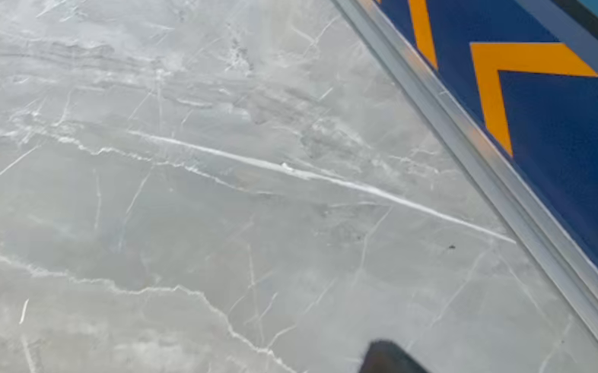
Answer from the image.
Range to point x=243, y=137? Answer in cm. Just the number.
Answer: 35.8
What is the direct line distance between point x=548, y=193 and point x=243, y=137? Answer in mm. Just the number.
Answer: 206
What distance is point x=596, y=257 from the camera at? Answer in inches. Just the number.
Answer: 16.4
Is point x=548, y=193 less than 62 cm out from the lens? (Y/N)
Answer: Y
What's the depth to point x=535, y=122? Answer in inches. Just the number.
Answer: 16.4
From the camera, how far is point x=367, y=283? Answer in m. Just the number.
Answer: 0.328
